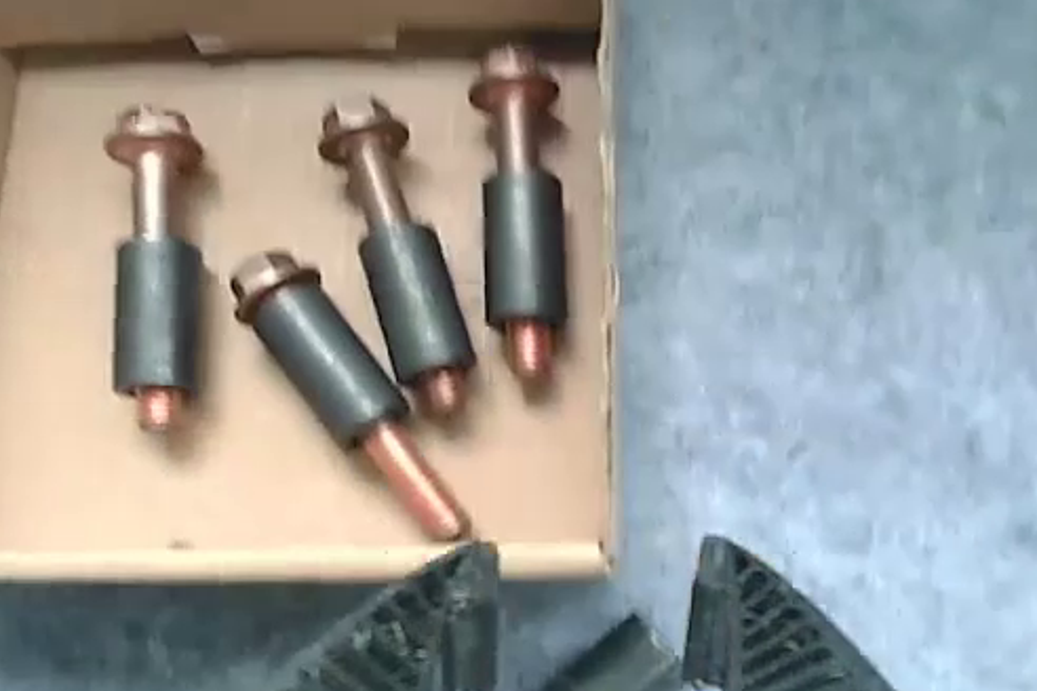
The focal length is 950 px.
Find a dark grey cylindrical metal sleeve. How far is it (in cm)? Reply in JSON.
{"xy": [521, 201], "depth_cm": 20.5}
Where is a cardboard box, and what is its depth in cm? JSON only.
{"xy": [20, 470], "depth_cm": 21.7}
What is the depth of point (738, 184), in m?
0.220
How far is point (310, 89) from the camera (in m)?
0.232
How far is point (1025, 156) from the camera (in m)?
0.216
